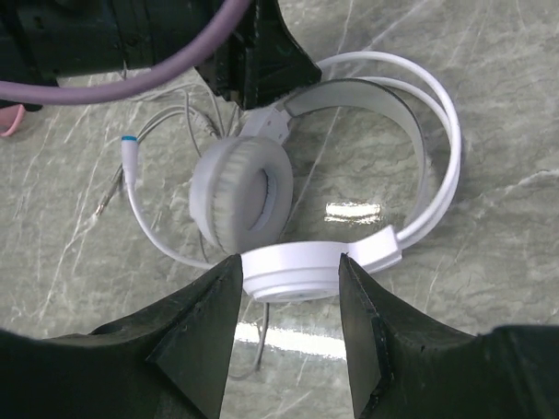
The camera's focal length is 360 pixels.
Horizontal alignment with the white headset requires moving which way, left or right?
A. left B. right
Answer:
A
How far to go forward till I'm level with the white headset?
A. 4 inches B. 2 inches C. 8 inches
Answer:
A
